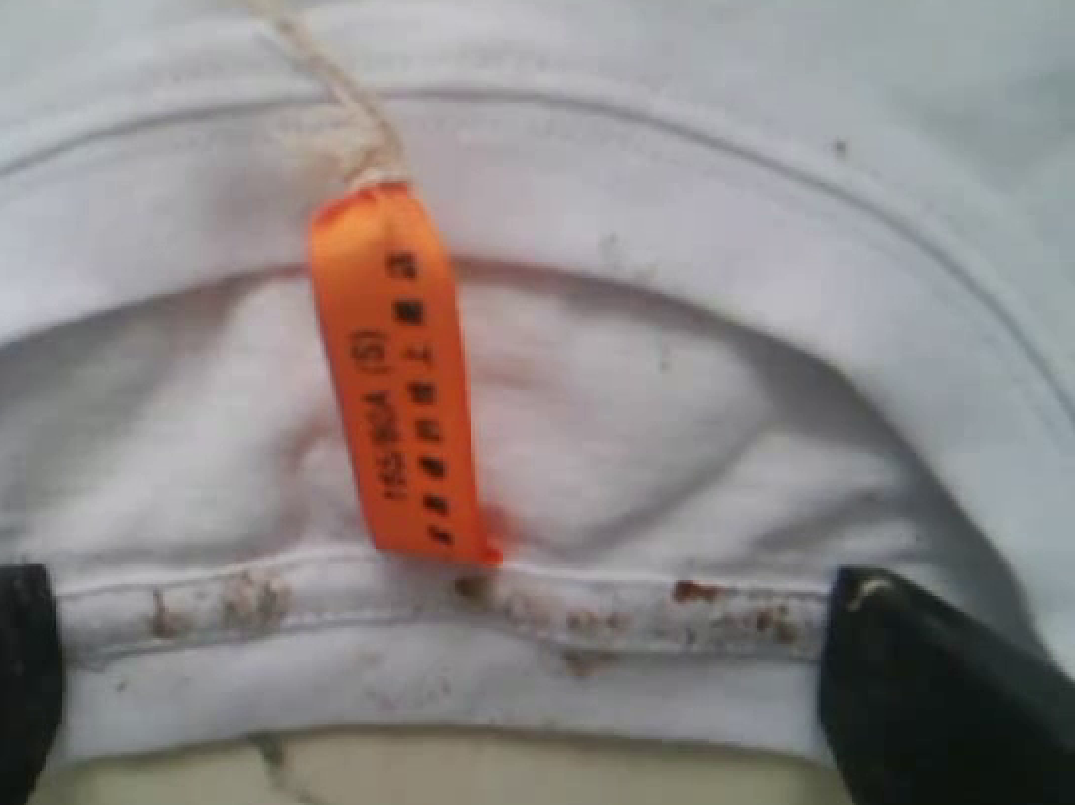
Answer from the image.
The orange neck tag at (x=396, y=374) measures 1.4 cm across.
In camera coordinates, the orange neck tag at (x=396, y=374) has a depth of 9.6 cm.
